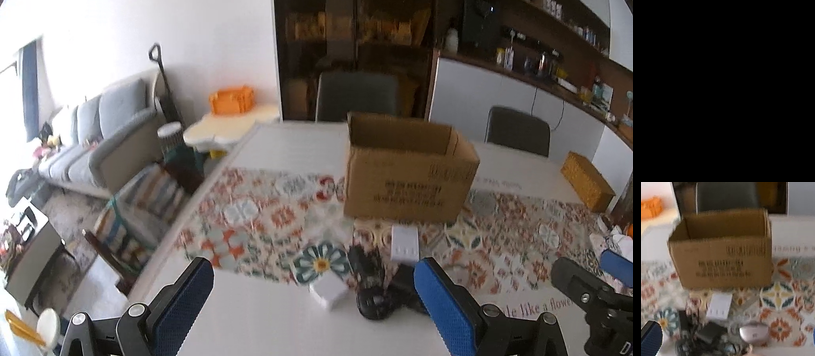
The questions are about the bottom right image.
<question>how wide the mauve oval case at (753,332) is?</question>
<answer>approx. 0.059 m</answer>
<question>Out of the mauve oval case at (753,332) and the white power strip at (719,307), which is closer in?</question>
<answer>the mauve oval case</answer>
